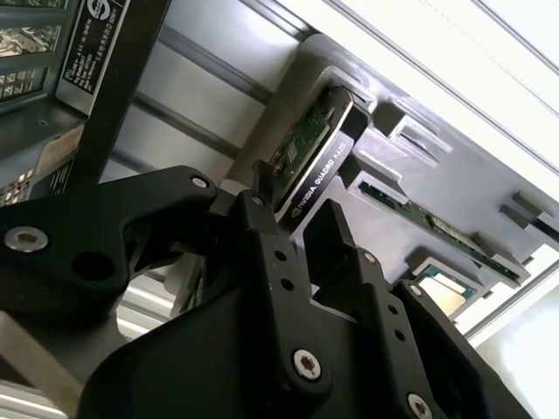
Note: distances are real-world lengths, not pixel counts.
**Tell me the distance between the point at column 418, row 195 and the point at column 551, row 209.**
About 9.1cm, straight-line.

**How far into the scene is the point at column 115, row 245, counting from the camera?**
Its depth is about 7.0cm.

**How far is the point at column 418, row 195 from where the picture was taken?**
22.3cm, roughly.

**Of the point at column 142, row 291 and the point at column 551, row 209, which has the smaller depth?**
Pretty sure it's the point at column 551, row 209.

